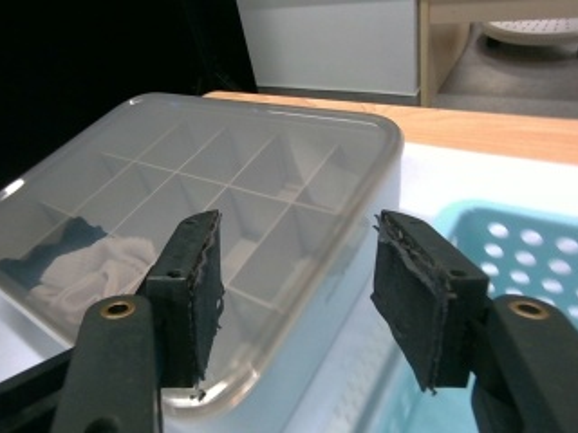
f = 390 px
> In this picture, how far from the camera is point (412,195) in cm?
I'd estimate 34.1 centimeters.
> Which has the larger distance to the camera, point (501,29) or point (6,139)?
Point (501,29).
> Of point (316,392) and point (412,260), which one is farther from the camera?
That would be point (316,392).
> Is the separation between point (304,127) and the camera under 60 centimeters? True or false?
true
